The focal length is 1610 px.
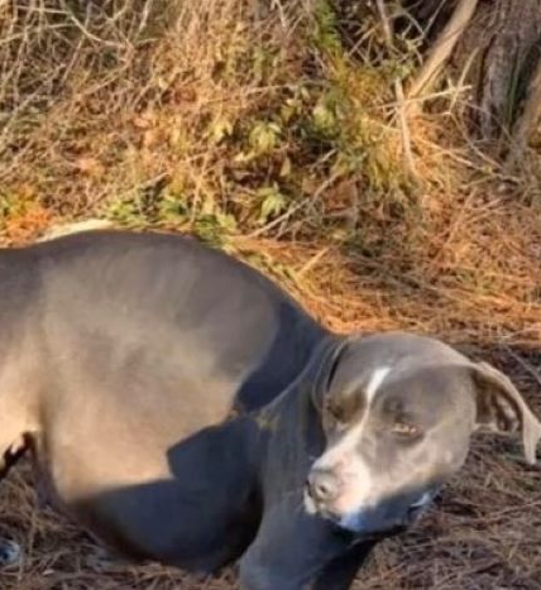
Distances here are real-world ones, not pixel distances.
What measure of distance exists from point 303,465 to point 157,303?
1.68 ft

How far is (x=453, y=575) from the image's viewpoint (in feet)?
13.7

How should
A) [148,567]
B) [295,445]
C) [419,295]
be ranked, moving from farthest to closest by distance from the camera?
[419,295]
[148,567]
[295,445]

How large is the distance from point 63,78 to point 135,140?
1.36ft

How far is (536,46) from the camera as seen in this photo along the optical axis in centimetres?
660

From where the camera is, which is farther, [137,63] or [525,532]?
[137,63]

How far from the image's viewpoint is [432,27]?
22.0 feet

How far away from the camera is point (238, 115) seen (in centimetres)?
633

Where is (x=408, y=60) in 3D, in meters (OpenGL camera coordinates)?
(0.56, 0.96, -6.55)

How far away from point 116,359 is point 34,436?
284 millimetres

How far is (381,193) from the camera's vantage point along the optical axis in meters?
6.25

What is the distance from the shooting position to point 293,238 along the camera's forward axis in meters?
6.23

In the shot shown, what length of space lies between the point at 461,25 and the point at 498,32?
16 cm

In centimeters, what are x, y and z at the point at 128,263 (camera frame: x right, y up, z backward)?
(-30, 7, -344)

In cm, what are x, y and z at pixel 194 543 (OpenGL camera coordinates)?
(-16, -53, -342)

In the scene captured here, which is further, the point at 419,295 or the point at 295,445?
the point at 419,295

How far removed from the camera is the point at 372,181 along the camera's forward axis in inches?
246

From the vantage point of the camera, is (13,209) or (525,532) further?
(13,209)

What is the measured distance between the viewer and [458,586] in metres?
4.11

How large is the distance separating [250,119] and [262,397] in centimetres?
316

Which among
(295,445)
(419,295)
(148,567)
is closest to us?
(295,445)

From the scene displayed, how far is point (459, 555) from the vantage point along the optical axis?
4.27 metres

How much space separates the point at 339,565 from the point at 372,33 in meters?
3.58
